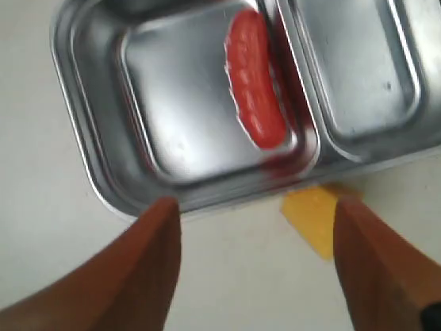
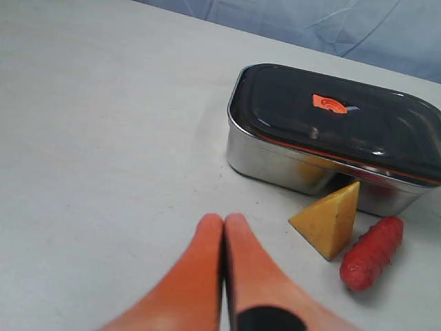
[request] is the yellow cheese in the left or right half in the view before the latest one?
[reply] right
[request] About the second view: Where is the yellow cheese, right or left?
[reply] right
